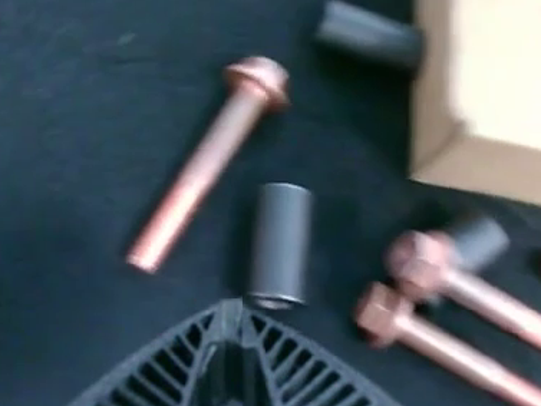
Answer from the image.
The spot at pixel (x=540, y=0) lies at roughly 0.27 m from the camera.
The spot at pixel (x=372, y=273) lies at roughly 0.21 m from the camera.
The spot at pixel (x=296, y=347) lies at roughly 0.11 m from the camera.
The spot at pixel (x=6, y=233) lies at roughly 0.19 m from the camera.
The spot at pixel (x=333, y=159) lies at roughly 0.23 m from the camera.
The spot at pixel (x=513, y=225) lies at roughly 0.22 m from the camera.
